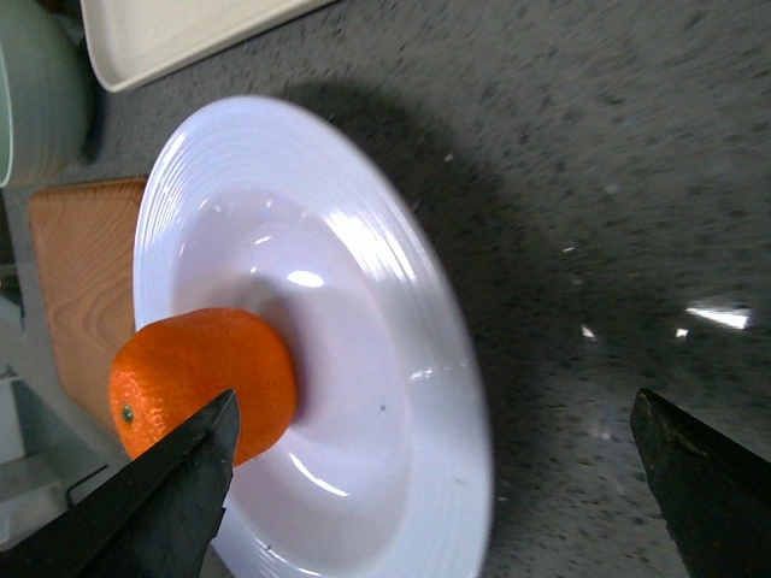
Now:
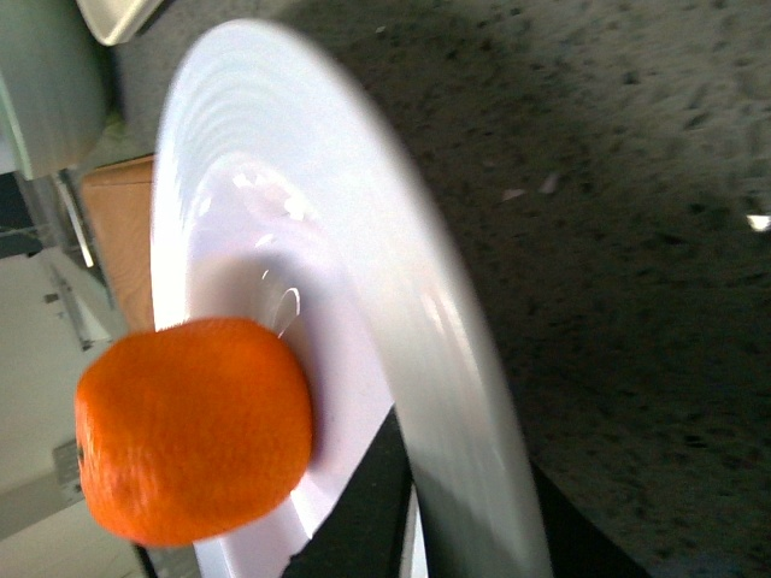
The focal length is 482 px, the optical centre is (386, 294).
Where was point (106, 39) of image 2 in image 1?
[112, 87]
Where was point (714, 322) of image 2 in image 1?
[489, 272]
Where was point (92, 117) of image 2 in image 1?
[74, 142]
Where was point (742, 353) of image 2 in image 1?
[499, 286]
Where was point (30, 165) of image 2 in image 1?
[12, 173]
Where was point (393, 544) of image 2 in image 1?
on the gripper
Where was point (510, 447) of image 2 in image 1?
on the gripper
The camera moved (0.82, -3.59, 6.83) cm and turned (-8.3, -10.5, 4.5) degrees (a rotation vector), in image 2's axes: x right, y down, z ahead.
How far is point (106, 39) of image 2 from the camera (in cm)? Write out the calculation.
In image 1: (112, 87)
Lens distortion: small
Without the rotation = (112, 87) rotated by (8.3, 10.5, -4.5) degrees = (187, 40)
Disparity in x = 187 − 106 = 81 px
Pixels from centre = 187 − 386 = -199 px
Depth = (focal length × move right − pixels from centre × move ahead) / disparity = (482 × 0.82 − (-199) × 6.83) / 81 = (395.24 − (-1359.17)) / 81 = 1754.41 / 81 = 21.7 cm
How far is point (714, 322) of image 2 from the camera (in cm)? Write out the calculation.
In image 1: (489, 272)
Lens distortion: small
Without the rotation = (489, 272) rotated by (8.3, 10.5, -4.5) degrees = (584, 185)
Disparity in y = 185 − 322 = -137 px
Pixels from centre = 185 − 294 = -109 px
Depth = (focal length × move down − pixels from centre × move ahead) / disparity = (482 × (-3.59) − (-109) × 6.83) / (-137) = (-1730.38 − (-744.47)) / (-137) = -985.91 / (-137) = 7.2 cm
